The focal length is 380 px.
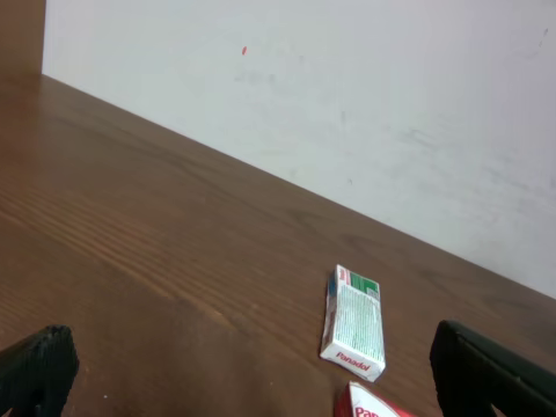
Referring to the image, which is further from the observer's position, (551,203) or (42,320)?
(551,203)

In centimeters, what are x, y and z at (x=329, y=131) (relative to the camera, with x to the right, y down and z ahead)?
(7.8, -11.9, 59.0)

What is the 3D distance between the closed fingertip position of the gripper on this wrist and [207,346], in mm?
223

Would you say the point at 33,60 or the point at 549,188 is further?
the point at 33,60

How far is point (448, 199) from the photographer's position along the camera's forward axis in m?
0.597

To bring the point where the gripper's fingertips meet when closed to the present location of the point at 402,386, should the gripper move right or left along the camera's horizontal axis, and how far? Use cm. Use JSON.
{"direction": "right", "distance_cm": 12.0}

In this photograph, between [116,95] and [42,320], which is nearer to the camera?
[42,320]

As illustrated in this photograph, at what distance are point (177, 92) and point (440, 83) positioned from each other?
39.8cm

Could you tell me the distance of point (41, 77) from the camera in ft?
2.086

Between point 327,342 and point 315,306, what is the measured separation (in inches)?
2.58

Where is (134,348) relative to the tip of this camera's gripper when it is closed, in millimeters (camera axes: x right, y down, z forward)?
(-98, 70, 177)

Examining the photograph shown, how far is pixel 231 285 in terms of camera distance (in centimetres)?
37.0

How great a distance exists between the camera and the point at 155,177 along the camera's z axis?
49.1 cm

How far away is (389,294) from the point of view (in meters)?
0.464

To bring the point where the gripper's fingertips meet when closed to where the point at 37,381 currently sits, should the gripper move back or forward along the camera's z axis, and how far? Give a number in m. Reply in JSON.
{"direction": "back", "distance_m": 0.019}

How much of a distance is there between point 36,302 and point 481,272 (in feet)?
1.987

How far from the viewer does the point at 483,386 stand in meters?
0.079

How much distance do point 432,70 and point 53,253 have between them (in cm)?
51.4

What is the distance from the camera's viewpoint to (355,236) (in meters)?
0.557

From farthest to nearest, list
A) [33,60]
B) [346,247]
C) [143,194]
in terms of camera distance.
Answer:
[33,60], [346,247], [143,194]

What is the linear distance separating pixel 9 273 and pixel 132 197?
0.173 m

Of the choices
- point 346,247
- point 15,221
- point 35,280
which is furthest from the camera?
point 346,247

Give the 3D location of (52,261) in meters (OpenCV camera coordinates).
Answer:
(-0.196, 0.046, 0.310)

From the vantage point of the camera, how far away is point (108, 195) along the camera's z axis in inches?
16.55

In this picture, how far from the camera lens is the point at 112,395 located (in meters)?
0.237

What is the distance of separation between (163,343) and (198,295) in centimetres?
6.3

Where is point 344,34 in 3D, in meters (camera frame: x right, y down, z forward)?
(0.091, -0.243, 0.532)
